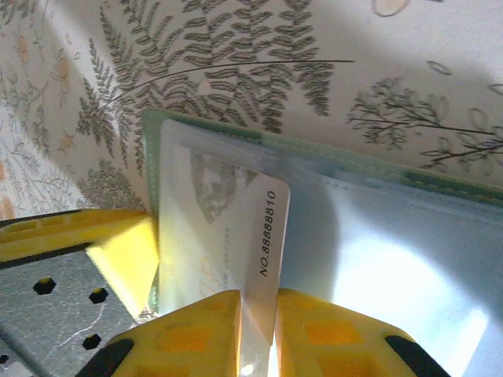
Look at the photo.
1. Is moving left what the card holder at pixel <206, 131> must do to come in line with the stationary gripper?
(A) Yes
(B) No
B
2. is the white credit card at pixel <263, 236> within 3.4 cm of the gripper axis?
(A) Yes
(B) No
A
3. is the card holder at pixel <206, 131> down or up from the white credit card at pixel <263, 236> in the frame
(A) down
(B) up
B
